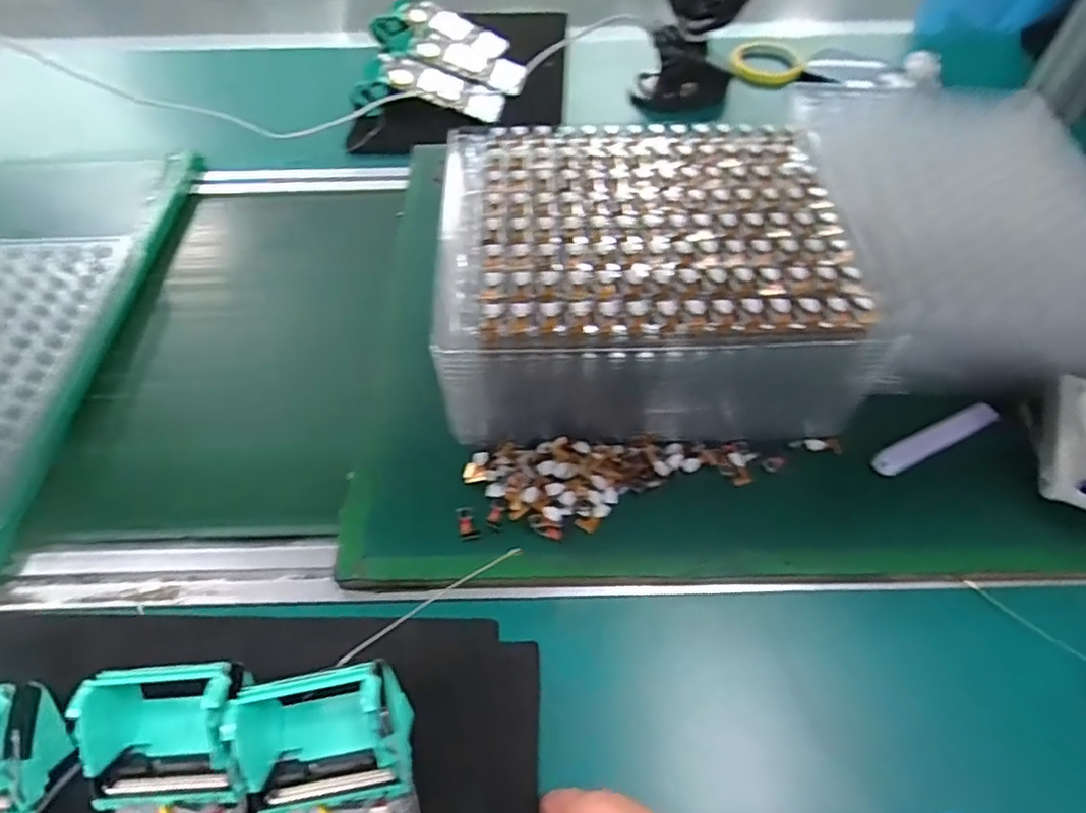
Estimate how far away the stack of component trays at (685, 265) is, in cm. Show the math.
Edge pixels: (432, 297), (874, 297)
True size ≈ 33.5 cm
Apparent size = 874 − 432 = 442 px
Focal length ≈ 620 px
Distance = focal length × true size / apparent size = 620 × 33.5 / 442 = 47.0 cm
